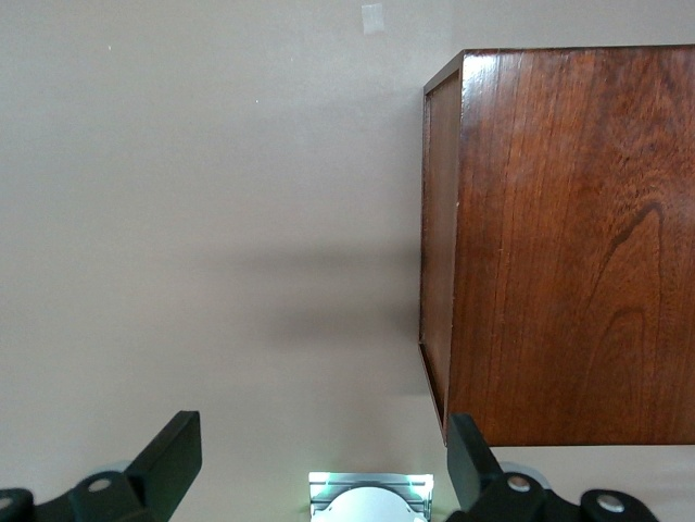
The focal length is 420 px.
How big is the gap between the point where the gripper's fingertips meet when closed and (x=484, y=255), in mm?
229

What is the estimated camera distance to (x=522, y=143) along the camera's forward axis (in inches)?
12.61

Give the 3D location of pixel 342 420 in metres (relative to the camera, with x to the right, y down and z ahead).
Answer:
(-0.013, 0.234, 0.636)

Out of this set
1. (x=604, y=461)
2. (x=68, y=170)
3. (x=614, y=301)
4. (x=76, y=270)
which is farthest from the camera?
(x=604, y=461)

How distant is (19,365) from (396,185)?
61.2cm

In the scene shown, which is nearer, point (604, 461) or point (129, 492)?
point (129, 492)

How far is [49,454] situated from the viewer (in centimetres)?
66.3

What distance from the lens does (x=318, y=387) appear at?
62.2 cm

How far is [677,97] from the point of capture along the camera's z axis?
310 millimetres

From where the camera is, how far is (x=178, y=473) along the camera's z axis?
0.133 m

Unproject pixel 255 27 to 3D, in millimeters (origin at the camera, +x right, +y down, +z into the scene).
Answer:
(-112, -280, 492)

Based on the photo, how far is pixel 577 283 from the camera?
1.153ft

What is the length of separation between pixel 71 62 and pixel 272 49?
24.5 cm

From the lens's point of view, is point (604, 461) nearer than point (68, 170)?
No

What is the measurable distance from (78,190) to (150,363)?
0.259 metres

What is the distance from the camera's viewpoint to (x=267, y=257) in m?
0.569

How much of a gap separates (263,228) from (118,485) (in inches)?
18.25

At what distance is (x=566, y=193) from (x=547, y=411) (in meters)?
0.200

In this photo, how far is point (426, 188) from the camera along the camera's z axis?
0.520 m

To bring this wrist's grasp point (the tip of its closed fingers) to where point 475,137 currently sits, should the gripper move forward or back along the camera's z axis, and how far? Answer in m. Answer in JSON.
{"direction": "forward", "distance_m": 0.156}

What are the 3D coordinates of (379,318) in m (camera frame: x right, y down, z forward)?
(0.040, 0.073, 0.589)

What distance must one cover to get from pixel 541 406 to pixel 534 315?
91 millimetres

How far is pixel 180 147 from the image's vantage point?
53.1 centimetres

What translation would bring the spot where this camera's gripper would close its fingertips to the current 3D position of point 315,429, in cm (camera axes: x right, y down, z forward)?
(-4.4, 18.7, 47.7)

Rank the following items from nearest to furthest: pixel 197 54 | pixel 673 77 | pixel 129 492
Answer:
pixel 129 492
pixel 673 77
pixel 197 54

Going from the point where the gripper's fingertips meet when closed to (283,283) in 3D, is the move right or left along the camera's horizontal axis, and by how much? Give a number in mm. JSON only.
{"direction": "left", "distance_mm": 81}

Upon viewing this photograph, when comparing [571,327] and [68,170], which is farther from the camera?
[68,170]
